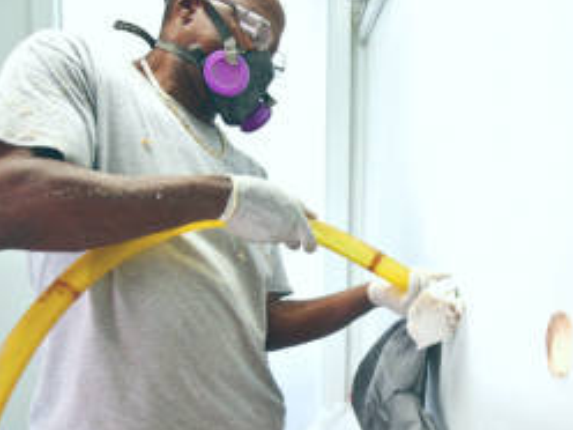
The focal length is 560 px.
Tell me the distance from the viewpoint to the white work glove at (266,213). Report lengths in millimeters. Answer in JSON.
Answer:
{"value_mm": 714}
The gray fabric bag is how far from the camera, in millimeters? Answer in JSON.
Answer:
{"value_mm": 851}
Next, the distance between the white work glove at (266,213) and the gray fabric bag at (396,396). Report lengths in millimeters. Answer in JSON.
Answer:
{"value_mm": 357}
